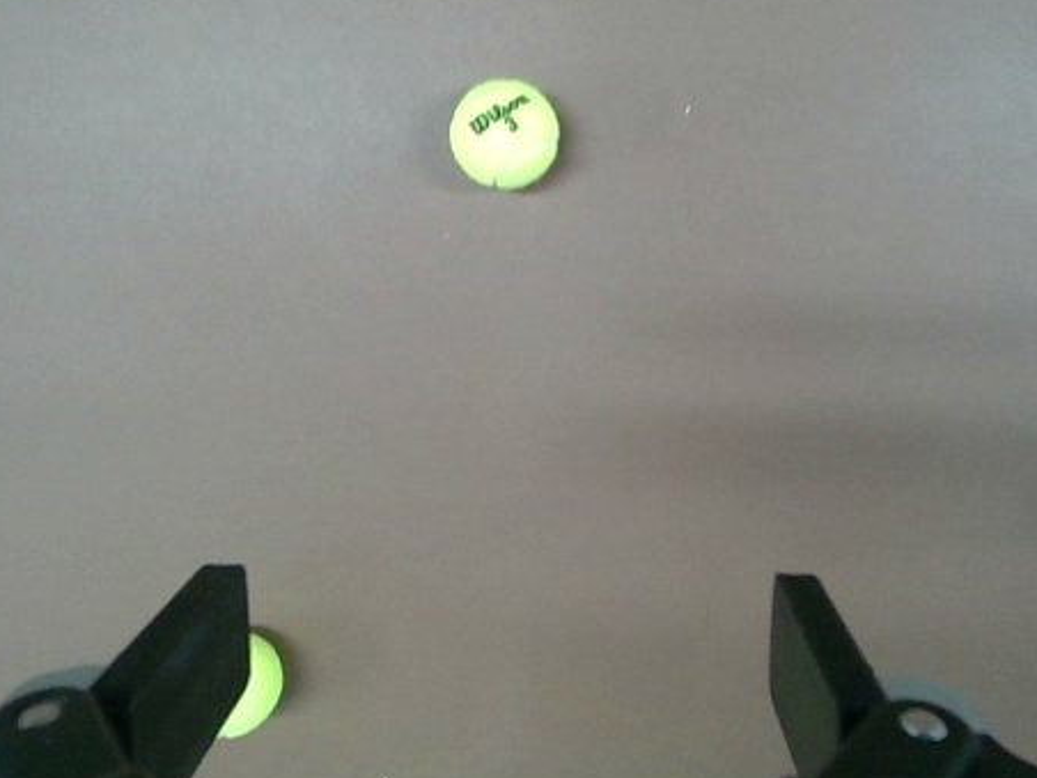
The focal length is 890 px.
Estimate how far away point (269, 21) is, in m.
0.593
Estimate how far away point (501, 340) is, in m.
0.616
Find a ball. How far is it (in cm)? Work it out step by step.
Location: (505, 127)
Edge pixels: (504, 79), (504, 189)
Span in the image = 189 - 79 = 110 px
Real span: about 6.8 cm
Distance from the camera = focal length * real span / span in the image = 890 * 6.8 / 110 = 55.0 cm
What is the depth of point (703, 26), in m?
0.594
